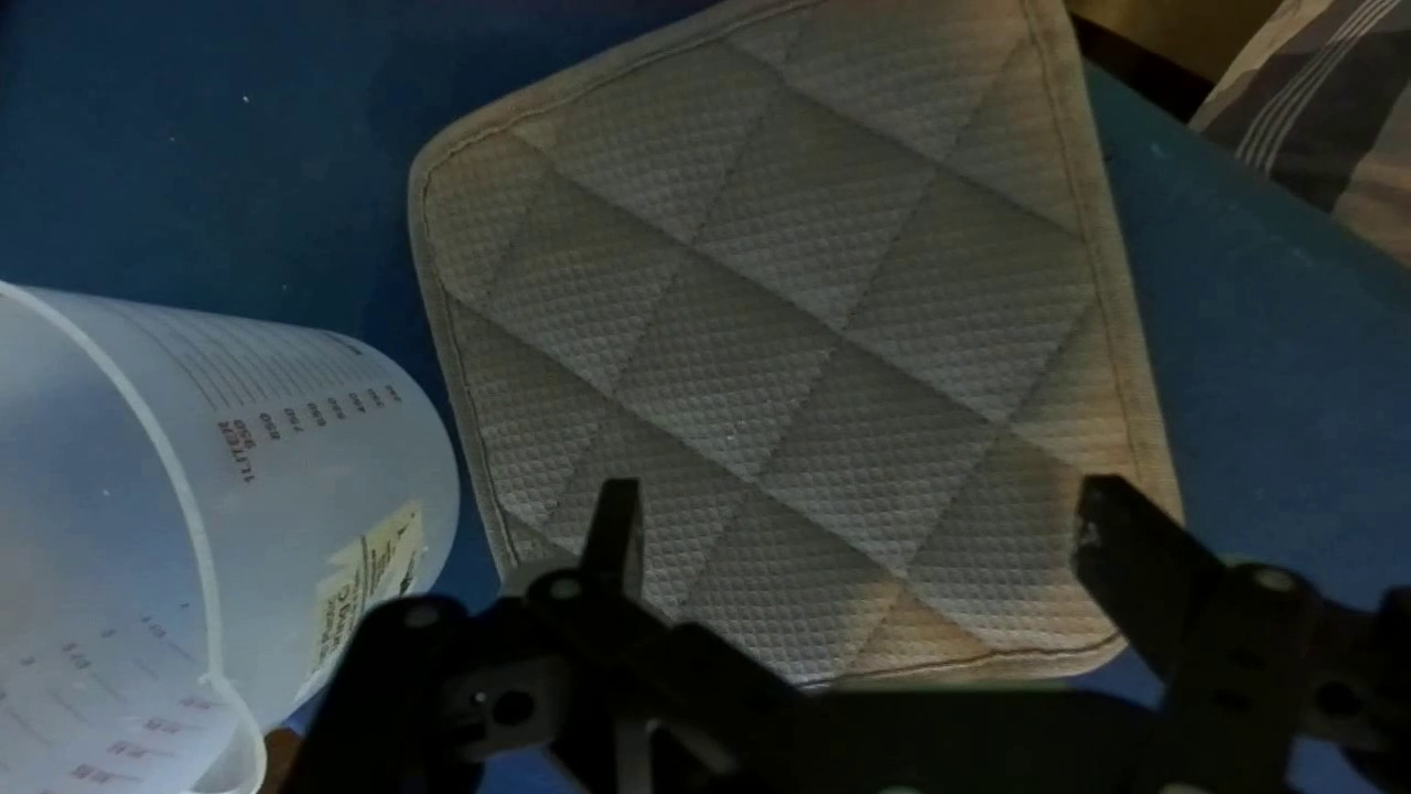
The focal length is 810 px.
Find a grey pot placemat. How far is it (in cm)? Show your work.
Position in the image: (773, 343)
Edges: (460, 438), (1134, 285)
Size in pixels = sqrt((1134 - 460)**2 + (438 - 285)**2) = 691 px
Real size ~ 21.5 cm
Depth = focal length * real size / size in pixels = 810 * 21.5 / 691 = 25.2 cm
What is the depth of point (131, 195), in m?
0.305
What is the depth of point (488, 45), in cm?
26.3
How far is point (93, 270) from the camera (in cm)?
31.4
